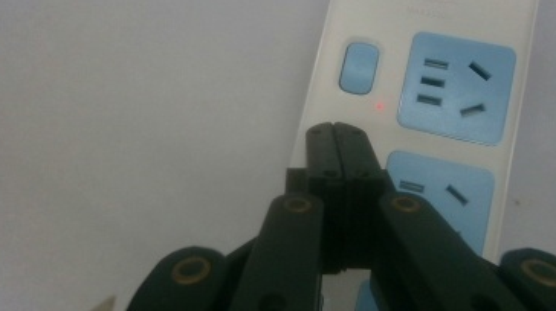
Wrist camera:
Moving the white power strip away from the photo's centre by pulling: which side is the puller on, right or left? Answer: right
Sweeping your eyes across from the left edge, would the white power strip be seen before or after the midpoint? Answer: after
